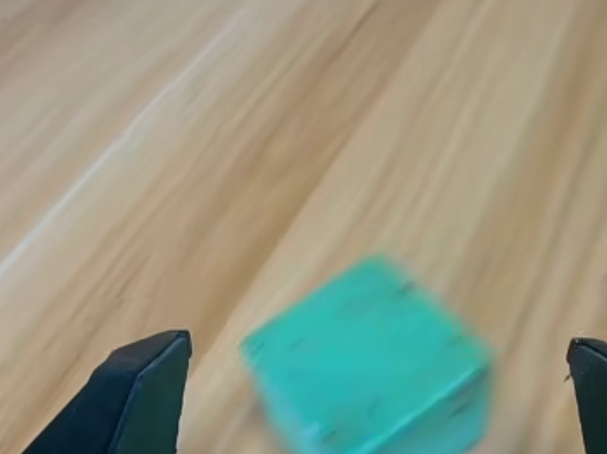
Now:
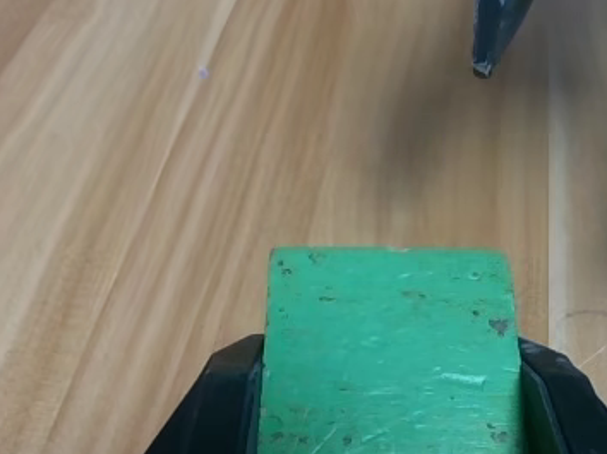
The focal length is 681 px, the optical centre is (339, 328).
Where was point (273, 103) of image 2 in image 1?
out of view
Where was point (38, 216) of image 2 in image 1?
[534, 28]
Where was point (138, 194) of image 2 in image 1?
out of view
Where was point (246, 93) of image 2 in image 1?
out of view
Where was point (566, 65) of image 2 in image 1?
out of view
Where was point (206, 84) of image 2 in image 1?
out of view
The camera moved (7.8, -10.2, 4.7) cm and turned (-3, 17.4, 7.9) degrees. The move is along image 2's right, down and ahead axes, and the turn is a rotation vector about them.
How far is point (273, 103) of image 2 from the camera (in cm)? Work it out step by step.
Same point in image 1: out of view, so can't triangulate
Depth ≈ 26.1 cm
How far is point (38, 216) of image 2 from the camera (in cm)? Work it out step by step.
Same point in image 1: (534, 28)
Lens distortion: small
Corrected for the turn = (534, 28) rotated by (3, -17.4, -7.9) degrees = (280, -16)
Shift in x = 280 - 38 = 242 px
Pixels from centre = 280 - 339 = -59 px
Depth = (focal length · move right - pixels from centre · move ahead) / shift = (681 · 7.8 - (-59) · 4.7) / 242 = (5311.8 - (-277.3)) / 242 = 5589.1 / 242 = 23.1 cm
